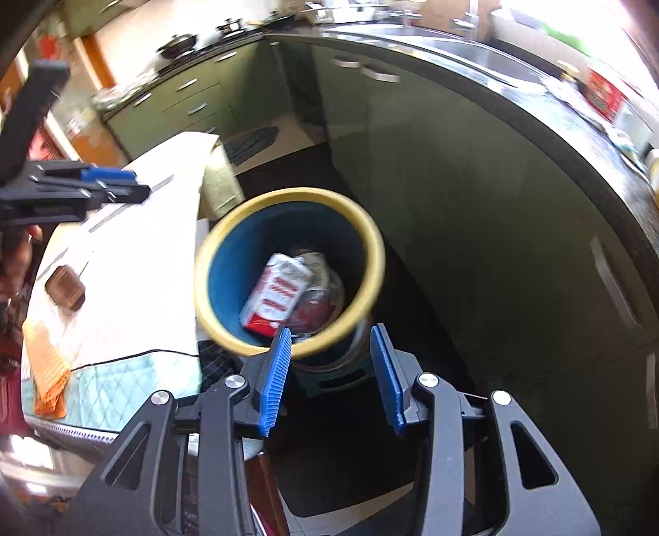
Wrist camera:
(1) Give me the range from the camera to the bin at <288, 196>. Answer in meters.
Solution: 0.330 m
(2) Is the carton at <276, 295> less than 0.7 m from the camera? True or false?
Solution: true
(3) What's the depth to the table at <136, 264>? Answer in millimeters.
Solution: 257 mm
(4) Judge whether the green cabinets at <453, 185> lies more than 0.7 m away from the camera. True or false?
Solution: false
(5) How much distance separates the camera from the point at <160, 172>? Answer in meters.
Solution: 0.361 m
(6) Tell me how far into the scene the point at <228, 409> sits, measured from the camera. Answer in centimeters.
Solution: 6.2 cm
